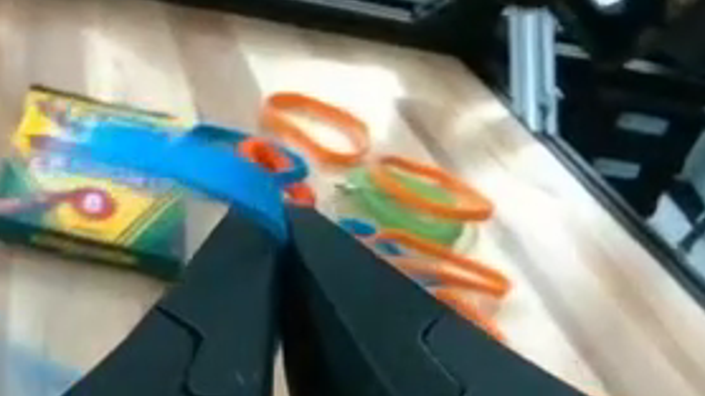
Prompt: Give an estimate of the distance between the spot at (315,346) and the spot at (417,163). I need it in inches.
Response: Estimated: 14.6 inches.

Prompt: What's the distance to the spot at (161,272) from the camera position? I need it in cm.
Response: Somewhere near 29.7 centimeters.

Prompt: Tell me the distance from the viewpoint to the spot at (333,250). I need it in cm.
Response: 9.2 centimeters or so.

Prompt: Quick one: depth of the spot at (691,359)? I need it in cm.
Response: Around 38.8 centimeters.

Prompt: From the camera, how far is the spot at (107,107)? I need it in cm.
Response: I'd estimate 36.6 centimeters.

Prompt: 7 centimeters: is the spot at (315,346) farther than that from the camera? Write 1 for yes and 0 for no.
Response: 1

